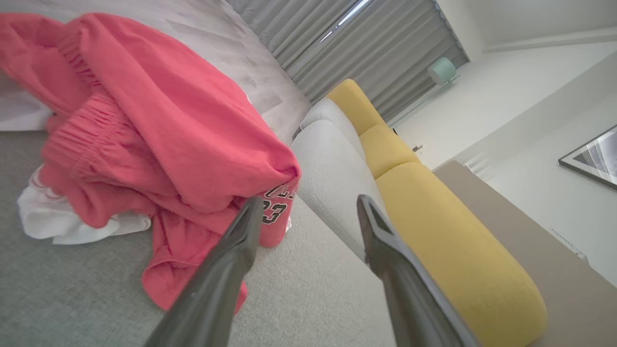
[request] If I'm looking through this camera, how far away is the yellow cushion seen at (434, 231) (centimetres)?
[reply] 99.5 cm
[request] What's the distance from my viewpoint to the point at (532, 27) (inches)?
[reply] 86.0 in
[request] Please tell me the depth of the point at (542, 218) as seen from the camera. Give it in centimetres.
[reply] 128.9 cm
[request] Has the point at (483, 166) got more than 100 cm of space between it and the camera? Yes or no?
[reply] yes
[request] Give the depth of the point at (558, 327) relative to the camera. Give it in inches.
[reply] 28.8 in
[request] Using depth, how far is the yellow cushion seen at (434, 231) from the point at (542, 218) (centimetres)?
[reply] 84.8 cm
